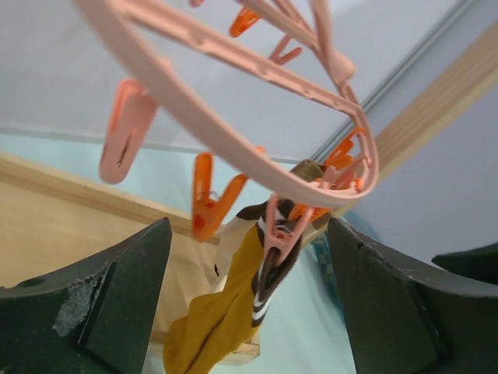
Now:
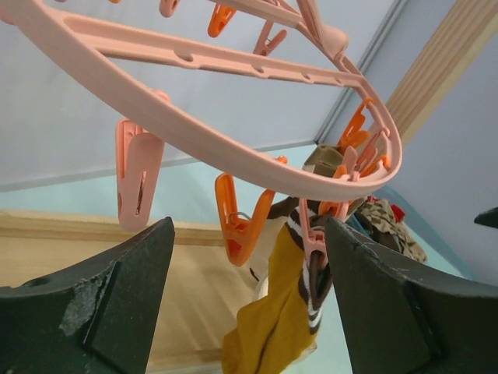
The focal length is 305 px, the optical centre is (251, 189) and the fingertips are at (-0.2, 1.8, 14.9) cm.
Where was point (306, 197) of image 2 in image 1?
[278, 192]
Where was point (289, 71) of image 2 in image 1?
[291, 81]
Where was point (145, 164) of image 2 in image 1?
[136, 123]
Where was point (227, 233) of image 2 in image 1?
[195, 208]
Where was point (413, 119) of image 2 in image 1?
[395, 156]
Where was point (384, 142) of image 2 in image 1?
[363, 169]
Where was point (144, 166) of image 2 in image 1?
[134, 124]
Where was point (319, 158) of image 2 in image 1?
[302, 171]
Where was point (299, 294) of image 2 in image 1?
[250, 287]
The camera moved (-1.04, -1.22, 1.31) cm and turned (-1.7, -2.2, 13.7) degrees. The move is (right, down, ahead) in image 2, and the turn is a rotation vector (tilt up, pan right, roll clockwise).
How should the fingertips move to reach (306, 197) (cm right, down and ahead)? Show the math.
Same point in image 1: (278, 192)
Lens distortion: small
With the camera's turn undone = (278, 192) rotated by (1.7, 2.2, -13.7) degrees = (289, 175)
Parallax in y = 175 - 197 = -22 px
Pixels from centre = 175 - 189 = -14 px
Depth = (focal length * move down - pixels from centre * move ahead) / parallax = (305 * (-1.22) - (-14) * 1.31) / (-22) = (-372.1 - (-18.34)) / (-22) = -353.76 / (-22) = 16.1 cm
Right of the camera = (x - centre x) * depth / focal length = (306 - 251) * 16.1 / 305 = 2.9 cm
Down from the camera = (y - centre y) * depth / focal length = (197 - 189) * 16.1 / 305 = 0.4 cm
From the fingertips = (right, down, depth) - fingertips = (2.9, 0.4, 16.1) - (-0.2, 1.8, 14.9) = (3.1, -1.4, 1.2) cm
Between the fingers? no
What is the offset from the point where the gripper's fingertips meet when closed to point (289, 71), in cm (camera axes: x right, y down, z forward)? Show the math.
Same point in image 1: (291, 81)
Lens distortion: small
With the camera's turn undone = (291, 81) rotated by (1.7, 2.2, -13.7) degrees = (275, 62)
Parallax in x = 275 - 289 = -14 px
Pixels from centre = 275 - 251 = 24 px
Depth = (focal length * move right - pixels from centre * move ahead) / parallax = (305 * (-1.04) - 24 * 1.31) / (-14) = (-317.2 - 31.44) / (-14) = -348.64 / (-14) = 24.9 cm
Right of the camera = (x - centre x) * depth / focal length = (289 - 251) * 24.9 / 305 = 3.1 cm
Down from the camera = (y - centre y) * depth / focal length = (71 - 189) * 24.9 / 305 = -9.6 cm
From the fingertips = (right, down, depth) - fingertips = (3.1, -9.6, 24.9) - (-0.2, 1.8, 14.9) = (3.3, -11.4, 10.0) cm
Between the fingers? no
